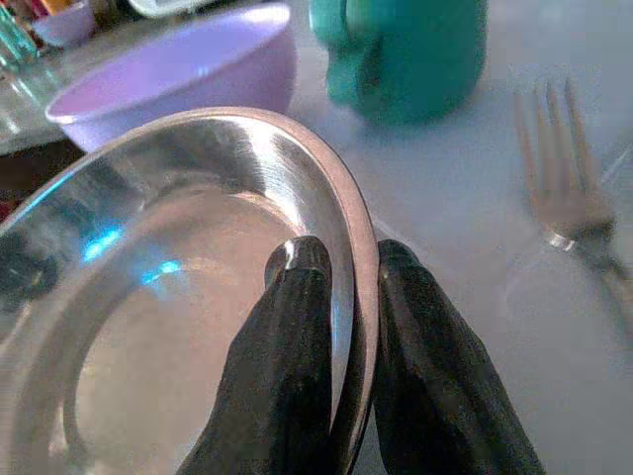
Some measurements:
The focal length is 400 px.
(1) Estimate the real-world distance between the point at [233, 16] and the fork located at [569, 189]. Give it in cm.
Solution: 21.4cm
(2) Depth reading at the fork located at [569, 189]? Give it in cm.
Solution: 13.5cm
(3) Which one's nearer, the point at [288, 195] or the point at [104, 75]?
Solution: the point at [288, 195]
